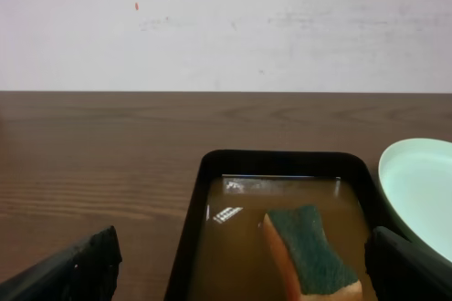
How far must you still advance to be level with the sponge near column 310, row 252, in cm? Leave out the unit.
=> 10.1
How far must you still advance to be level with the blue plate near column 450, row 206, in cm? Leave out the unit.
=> 17.3
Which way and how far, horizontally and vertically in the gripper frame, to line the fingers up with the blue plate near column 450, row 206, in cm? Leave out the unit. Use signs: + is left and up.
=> -21.6, -12.7
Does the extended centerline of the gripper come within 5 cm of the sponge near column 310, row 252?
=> No
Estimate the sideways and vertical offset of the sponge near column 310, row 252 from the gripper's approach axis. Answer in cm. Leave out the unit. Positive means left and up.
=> -5.3, -11.4
